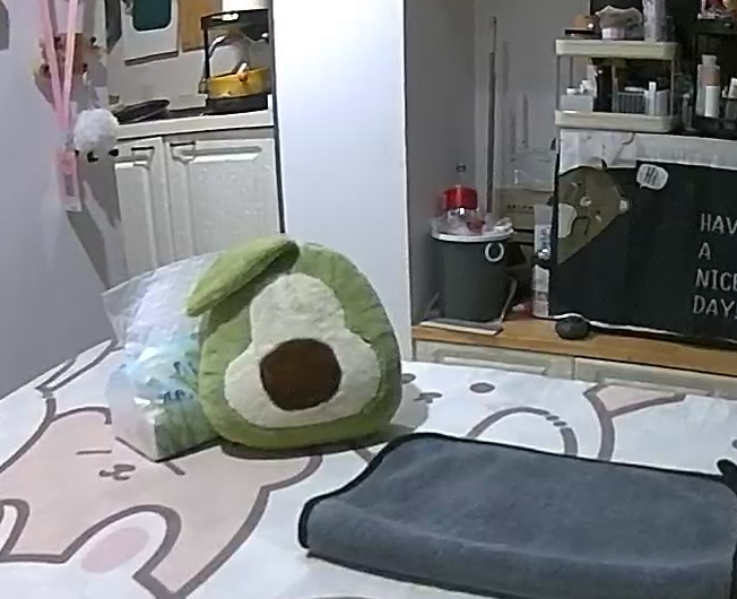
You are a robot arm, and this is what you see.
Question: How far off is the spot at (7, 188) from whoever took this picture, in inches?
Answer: 50.3

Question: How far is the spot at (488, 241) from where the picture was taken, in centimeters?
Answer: 248.7

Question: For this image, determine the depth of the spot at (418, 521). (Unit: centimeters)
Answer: 57.8

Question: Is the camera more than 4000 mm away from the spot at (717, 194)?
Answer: No.

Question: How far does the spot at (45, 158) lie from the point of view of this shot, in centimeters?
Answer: 134.0

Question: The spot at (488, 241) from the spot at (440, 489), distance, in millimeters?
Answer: 1914

